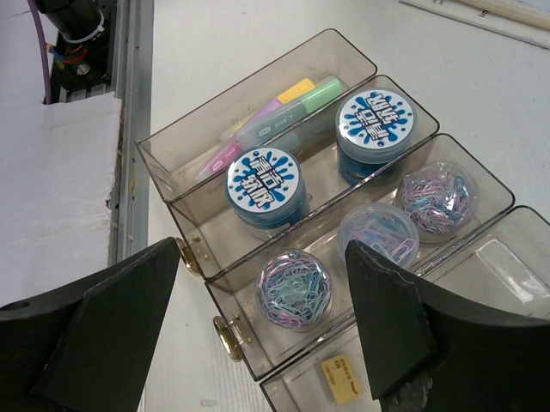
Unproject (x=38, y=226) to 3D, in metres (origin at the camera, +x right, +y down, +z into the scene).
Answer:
(-0.275, 0.018, 0.386)

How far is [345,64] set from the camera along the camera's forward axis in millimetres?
350

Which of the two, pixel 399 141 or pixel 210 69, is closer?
pixel 399 141

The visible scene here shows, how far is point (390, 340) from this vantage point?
0.095 meters

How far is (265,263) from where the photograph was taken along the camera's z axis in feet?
0.874

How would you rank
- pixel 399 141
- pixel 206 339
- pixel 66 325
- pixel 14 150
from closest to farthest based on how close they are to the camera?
pixel 66 325
pixel 399 141
pixel 206 339
pixel 14 150

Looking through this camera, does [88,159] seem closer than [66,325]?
No

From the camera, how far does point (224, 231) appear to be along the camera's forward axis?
1.110 feet

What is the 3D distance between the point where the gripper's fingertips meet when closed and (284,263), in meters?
0.115

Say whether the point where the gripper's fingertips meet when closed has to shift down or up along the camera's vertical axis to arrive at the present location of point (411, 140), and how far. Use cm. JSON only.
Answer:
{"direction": "up", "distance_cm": 7.2}

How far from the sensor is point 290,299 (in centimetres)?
24.8

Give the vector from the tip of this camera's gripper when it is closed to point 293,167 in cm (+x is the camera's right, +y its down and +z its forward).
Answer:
(2.1, -5.1, 11.8)

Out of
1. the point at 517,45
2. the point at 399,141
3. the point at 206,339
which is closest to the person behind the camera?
the point at 399,141

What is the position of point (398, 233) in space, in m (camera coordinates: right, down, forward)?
(0.091, 0.017, 0.249)

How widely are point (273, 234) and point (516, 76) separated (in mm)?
298

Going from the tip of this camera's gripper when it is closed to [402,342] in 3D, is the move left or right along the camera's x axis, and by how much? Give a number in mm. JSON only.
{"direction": "right", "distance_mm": 39}

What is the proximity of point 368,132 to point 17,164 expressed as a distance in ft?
1.448

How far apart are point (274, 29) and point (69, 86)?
29.3 centimetres

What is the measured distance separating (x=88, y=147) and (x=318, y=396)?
38.3cm

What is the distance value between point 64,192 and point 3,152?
137 millimetres

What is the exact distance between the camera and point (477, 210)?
24.5cm

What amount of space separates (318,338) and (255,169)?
137mm

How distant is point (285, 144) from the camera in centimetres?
30.8

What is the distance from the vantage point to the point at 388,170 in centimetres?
27.0

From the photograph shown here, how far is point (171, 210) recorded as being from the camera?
0.937 ft

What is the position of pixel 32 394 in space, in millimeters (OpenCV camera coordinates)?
(-47, 36, 65)

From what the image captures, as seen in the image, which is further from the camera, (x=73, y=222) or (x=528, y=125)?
(x=73, y=222)
